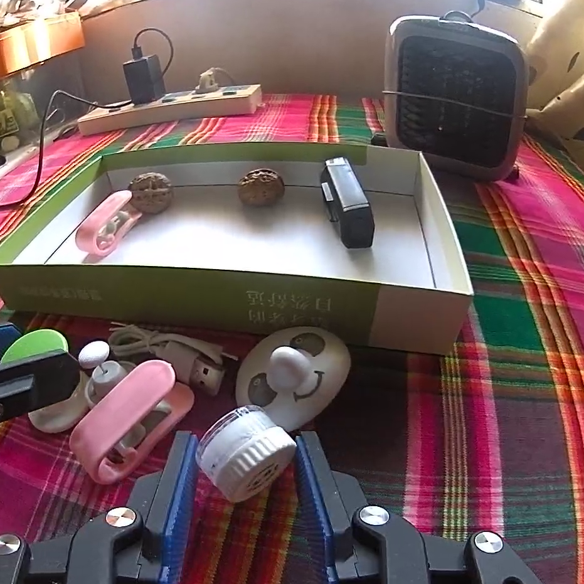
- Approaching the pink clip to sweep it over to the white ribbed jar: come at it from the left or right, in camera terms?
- Left
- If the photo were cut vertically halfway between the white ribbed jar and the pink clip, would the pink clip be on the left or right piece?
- Left
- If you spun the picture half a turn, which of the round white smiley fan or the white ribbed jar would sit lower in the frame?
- The round white smiley fan
